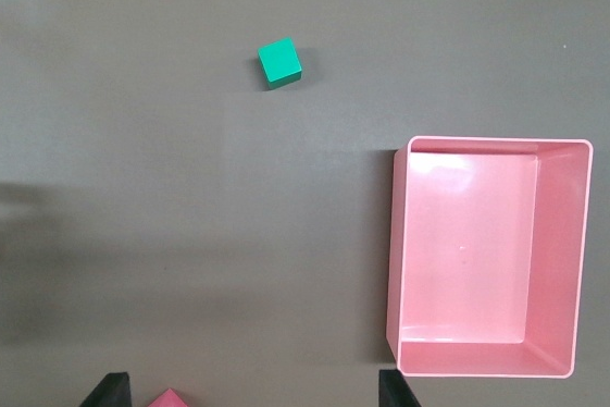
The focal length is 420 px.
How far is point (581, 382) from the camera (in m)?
0.67
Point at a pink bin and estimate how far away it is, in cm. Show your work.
Position in the image: (402, 255)
Endpoints: (390, 253), (582, 261)
Size in pixels = √((582 - 390)² + (261 - 253)²) = 192 px
Actual size ≈ 25.7 cm
Depth = focal length · actual size / size in pixels = 420 · 25.7 / 192 = 56.2 cm
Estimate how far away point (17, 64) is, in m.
0.62
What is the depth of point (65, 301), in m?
0.66
